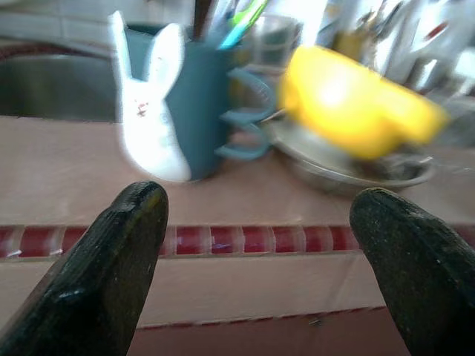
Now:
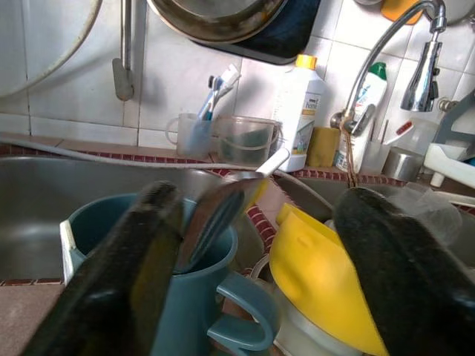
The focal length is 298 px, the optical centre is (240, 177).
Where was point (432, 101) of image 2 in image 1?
out of view
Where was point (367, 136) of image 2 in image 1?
[395, 40]
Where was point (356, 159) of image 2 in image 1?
[381, 64]
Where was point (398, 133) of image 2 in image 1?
[429, 36]
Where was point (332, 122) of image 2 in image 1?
[357, 24]
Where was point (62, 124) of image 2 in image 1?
[91, 26]
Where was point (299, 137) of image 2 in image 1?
[322, 37]
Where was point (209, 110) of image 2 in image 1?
[231, 7]
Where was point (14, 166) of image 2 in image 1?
[53, 63]
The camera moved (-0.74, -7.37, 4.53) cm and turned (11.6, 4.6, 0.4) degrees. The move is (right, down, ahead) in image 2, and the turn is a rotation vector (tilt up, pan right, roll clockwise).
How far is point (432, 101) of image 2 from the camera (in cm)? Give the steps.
In image 1: out of view, so can't triangulate
Depth ≈ 51.2 cm
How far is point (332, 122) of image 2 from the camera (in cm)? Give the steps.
In image 1: (357, 24)
Lens distortion: small
Without the rotation = (357, 24) rotated by (-11.6, -4.6, -0.4) degrees = (322, 96)
Disparity in y = 96 − 122 = -26 px
Pixels from centre = 96 − 177 = -81 px
Depth = (focal length × move down − pixels from centre × move ahead) ÷ disparity = (298 × (-7.37) − (-81) × 4.53) ÷ (-26) = (-2196.26 − (-366.93)) ÷ (-26) = -1829.33 ÷ (-26) = 70.4 cm
